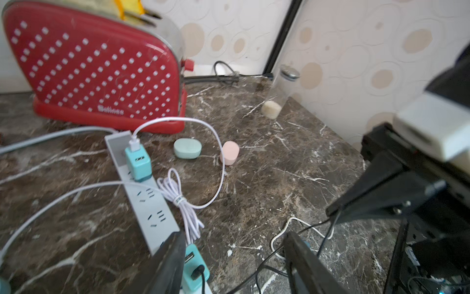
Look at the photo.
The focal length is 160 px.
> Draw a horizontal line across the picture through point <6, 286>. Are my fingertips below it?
no
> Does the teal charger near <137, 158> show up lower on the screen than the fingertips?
no
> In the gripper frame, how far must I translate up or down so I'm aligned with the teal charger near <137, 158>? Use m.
0.040 metres down
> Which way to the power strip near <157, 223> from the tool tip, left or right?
left
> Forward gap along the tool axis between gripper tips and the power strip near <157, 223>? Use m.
0.107 metres
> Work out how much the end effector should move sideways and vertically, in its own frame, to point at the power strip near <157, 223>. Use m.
0.111 metres to the left, 0.115 metres down
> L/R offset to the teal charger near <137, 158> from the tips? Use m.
0.144 metres to the left
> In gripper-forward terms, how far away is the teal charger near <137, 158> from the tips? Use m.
0.153 metres
